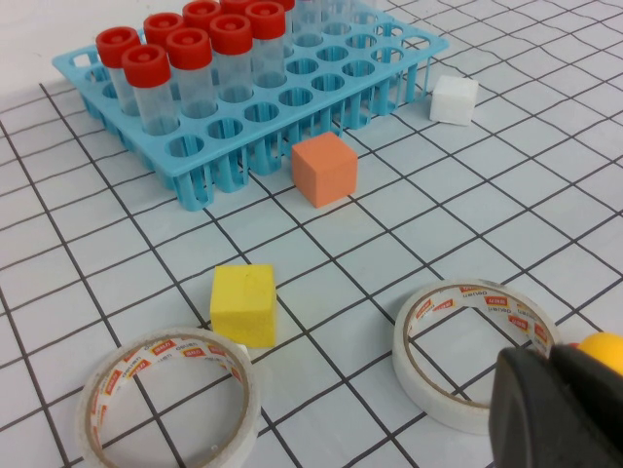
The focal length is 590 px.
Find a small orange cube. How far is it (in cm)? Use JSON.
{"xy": [323, 160], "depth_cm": 41.1}
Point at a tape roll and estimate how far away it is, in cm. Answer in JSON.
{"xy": [444, 296], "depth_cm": 35.3}
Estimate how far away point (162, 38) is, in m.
0.405
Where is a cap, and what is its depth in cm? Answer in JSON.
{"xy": [113, 41], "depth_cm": 40.2}
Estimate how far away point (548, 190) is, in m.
0.437
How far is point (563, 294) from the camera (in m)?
0.367
